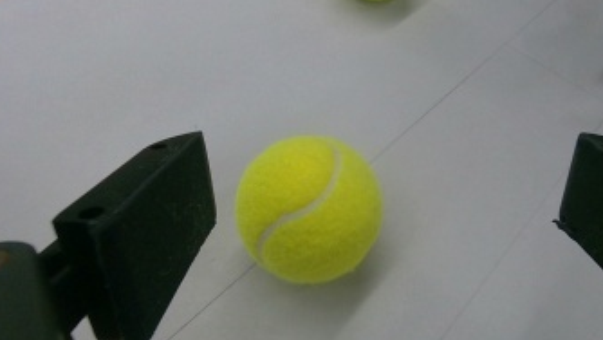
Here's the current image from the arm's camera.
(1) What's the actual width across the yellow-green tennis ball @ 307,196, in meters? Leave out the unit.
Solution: 0.062
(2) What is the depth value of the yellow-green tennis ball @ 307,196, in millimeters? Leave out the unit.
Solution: 152
